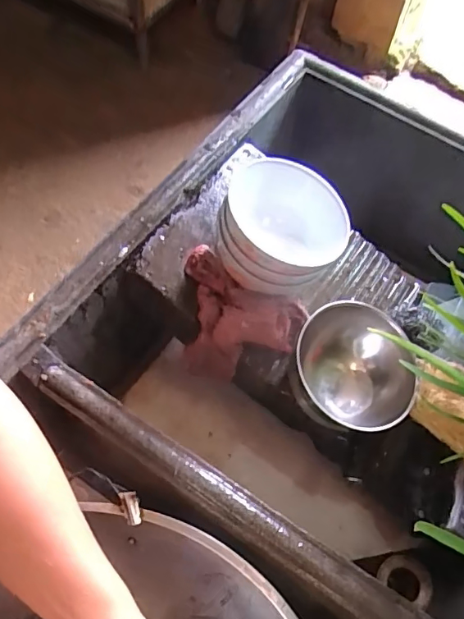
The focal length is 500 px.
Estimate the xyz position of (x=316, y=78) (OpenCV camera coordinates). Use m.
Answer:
(0.098, -0.261, 0.644)

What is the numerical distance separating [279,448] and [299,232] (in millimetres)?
235

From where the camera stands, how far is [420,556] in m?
0.512

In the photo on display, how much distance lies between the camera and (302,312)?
1.594ft

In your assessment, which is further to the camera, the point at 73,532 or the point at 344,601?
the point at 344,601

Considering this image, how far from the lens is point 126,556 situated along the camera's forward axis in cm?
39.1

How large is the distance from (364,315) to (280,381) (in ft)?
0.323

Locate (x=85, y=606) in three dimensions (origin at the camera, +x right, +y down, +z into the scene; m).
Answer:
(-0.098, 0.199, 0.300)

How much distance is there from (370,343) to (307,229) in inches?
4.64

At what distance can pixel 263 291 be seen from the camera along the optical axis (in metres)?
0.462

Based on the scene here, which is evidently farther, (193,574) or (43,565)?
(193,574)

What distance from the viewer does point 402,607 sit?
0.350m

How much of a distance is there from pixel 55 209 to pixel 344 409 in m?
1.203

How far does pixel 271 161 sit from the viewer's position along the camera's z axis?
1.555ft

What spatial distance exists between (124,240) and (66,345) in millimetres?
112

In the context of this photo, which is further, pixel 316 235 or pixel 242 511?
pixel 316 235

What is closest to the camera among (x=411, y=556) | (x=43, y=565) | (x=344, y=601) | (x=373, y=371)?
(x=43, y=565)

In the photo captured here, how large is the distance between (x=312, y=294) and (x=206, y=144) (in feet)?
0.629

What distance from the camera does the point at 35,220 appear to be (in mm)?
1422

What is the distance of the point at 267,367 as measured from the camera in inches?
18.55

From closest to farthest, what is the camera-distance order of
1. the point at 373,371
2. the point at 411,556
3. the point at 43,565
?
the point at 43,565, the point at 373,371, the point at 411,556

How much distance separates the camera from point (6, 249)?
56.54 inches

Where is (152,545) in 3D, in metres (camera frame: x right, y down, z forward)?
(-0.066, 0.197, 0.384)
